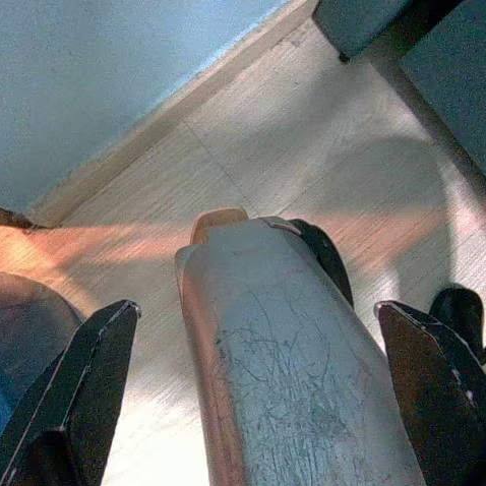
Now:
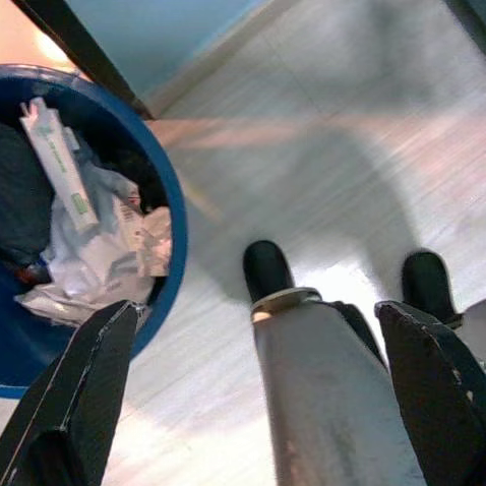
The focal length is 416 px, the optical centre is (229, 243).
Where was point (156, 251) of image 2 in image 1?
hidden
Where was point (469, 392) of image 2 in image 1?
on the gripper
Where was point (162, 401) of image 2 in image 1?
out of view
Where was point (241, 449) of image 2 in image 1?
out of view
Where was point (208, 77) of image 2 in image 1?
[121, 176]
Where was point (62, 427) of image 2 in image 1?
on the gripper
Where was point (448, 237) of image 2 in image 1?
hidden
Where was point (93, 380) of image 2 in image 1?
on the gripper
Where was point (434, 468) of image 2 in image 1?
on the gripper
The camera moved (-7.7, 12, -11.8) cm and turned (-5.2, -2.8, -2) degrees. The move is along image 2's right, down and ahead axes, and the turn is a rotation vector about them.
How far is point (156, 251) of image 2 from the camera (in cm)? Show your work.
In image 1: hidden, so can't triangulate
Depth: about 45.8 cm
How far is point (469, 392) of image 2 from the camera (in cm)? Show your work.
In image 1: it moves with the camera, so can't triangulate
Depth: about 7.3 cm
